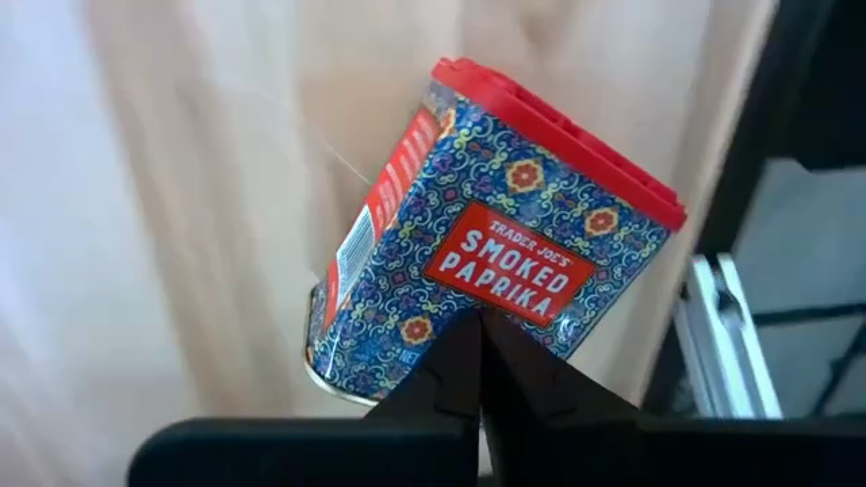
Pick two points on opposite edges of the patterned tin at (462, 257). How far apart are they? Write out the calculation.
Physical span: about 6.4 cm
Endpoints: (364, 204), (590, 328)
Span in the image = sqrt((590 - 364)^2 + (328 - 204)^2) = 258 px
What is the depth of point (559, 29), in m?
0.11
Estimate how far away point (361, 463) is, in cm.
3.6
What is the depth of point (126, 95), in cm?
10.0
